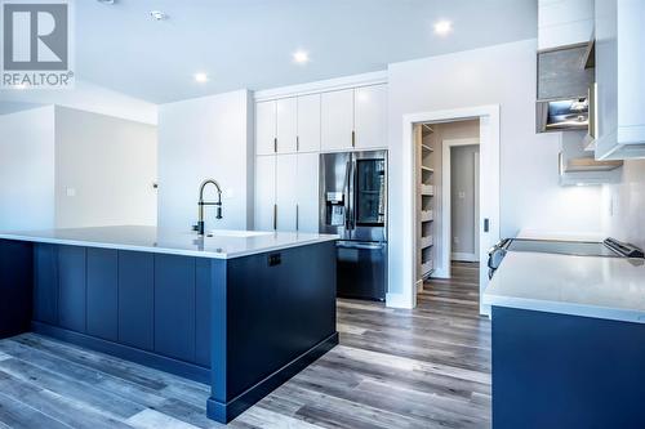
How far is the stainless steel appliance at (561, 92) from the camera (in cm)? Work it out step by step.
Opposite edges: (565, 46), (565, 130)
Real span ≈ 37.3 cm
Apparent span = 130 - 46 = 84 px
Focal length ≈ 390 px
Depth = focal length · real span / apparent span = 390 · 37.3 / 84 = 173.2 cm
